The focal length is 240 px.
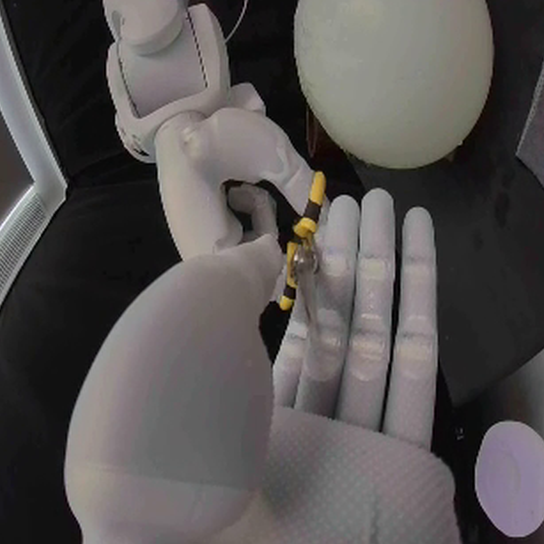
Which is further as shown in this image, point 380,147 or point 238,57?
point 238,57

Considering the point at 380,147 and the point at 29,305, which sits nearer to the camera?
the point at 380,147

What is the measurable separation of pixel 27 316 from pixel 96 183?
76.9 cm

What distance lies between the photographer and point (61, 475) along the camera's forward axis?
372 millimetres

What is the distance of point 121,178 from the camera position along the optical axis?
114.3 centimetres

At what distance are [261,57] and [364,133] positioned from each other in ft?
3.358

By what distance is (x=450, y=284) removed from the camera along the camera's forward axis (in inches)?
8.75

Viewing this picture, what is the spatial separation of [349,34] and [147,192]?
1.135 m

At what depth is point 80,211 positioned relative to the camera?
1018mm

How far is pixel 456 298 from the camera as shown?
21.3cm

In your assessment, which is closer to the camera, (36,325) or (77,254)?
(36,325)

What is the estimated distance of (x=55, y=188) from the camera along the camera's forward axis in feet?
3.421

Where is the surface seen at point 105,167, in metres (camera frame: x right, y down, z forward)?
(-0.967, -0.514, 1.157)

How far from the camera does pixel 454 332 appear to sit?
213 millimetres

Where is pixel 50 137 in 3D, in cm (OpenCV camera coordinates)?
(-125.7, -66.0, 93.9)

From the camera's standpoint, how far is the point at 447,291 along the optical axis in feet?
0.748

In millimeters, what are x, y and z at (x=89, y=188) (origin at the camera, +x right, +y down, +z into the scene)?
(-1079, -420, 1148)

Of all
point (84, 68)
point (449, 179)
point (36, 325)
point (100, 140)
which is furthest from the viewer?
point (100, 140)

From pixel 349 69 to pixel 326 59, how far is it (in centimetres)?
1.7

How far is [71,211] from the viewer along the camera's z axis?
1.030 meters

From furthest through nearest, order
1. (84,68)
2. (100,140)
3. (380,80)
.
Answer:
(100,140), (84,68), (380,80)

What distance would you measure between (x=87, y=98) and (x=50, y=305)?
0.885 metres

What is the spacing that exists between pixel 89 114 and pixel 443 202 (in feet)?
4.934
